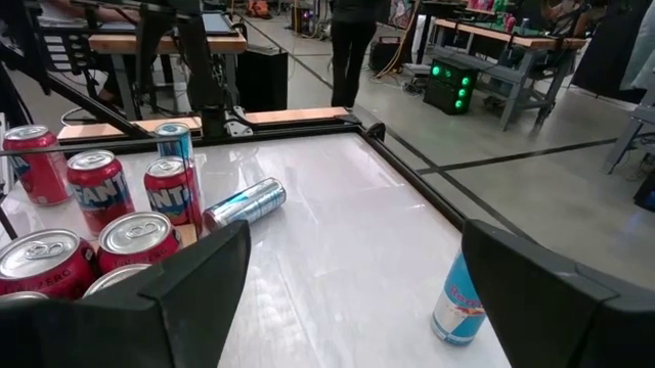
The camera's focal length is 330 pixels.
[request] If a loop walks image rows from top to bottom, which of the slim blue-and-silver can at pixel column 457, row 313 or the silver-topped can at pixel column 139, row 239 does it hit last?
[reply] The slim blue-and-silver can.
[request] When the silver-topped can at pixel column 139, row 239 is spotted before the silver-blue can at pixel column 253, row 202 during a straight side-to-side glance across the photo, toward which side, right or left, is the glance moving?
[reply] Right.
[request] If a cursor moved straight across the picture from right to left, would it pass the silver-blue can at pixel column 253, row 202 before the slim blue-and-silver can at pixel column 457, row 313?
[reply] No.
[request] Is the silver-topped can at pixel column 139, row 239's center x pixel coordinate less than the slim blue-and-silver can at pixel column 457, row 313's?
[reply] Yes.
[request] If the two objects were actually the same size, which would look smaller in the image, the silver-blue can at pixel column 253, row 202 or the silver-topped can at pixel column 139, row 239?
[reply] The silver-blue can.
